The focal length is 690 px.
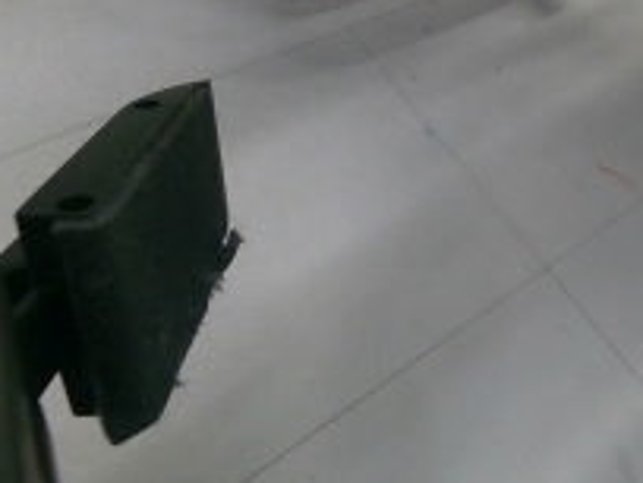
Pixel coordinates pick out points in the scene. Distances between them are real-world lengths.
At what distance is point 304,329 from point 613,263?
0.086 meters

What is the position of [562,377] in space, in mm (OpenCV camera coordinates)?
(59, 33, 161)

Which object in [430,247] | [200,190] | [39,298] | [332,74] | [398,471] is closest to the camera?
[39,298]

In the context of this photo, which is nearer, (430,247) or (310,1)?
(430,247)

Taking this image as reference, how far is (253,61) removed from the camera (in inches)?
7.69

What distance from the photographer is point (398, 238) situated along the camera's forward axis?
0.572 feet

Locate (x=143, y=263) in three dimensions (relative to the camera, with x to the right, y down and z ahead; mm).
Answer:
(-20, 2, 83)

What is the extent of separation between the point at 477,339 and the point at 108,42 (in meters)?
0.126

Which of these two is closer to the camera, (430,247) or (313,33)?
(430,247)

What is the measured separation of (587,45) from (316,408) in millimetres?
150

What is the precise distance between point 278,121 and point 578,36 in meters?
0.109

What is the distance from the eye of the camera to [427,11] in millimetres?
214

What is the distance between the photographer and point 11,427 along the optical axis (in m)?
0.059

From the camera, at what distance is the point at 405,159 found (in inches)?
7.34

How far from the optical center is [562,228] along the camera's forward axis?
0.181 meters

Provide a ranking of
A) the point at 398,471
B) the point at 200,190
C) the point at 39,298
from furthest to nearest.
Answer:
the point at 398,471 > the point at 200,190 > the point at 39,298

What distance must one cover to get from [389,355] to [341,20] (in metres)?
0.105

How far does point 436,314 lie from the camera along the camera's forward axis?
166 millimetres

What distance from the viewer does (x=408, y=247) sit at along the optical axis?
6.83 inches

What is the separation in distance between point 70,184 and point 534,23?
0.594ft

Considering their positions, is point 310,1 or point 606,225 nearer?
point 606,225

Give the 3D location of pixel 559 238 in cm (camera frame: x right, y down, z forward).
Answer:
(6.5, -0.1, 18.0)

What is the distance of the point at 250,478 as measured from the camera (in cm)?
14.5
